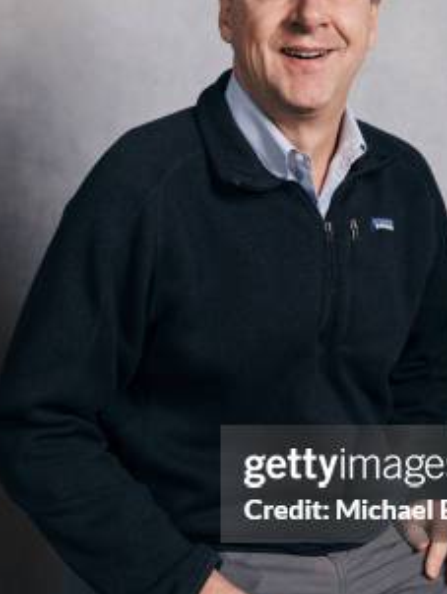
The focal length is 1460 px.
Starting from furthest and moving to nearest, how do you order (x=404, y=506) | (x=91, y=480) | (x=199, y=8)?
(x=199, y=8)
(x=404, y=506)
(x=91, y=480)

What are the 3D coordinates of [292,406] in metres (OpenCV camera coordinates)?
(0.08, 0.12, 1.64)

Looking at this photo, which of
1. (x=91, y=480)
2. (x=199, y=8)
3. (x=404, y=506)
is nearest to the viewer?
(x=91, y=480)

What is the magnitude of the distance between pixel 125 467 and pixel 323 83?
48 centimetres

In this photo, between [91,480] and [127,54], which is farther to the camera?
[127,54]

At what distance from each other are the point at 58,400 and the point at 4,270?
2.19 feet

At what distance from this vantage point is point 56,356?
1493 mm

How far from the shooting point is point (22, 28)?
208 cm

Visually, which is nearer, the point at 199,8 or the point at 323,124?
the point at 323,124

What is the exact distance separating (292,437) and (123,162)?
0.37 m

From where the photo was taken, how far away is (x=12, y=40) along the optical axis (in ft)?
6.82

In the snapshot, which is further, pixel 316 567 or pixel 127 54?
pixel 127 54

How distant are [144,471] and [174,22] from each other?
75cm

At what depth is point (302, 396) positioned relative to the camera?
1.64 metres

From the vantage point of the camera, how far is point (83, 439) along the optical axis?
151 cm

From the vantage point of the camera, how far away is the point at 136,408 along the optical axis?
63.3 inches

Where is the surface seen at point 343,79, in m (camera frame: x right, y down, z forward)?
(0.14, -0.25, 1.65)

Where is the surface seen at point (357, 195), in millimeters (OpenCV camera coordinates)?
(156, -118, 1691)

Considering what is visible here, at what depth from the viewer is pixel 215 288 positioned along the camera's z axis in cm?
158

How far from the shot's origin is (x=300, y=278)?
5.27 feet

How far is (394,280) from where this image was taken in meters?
1.70

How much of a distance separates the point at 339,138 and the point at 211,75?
0.42m

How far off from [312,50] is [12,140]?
2.10 ft
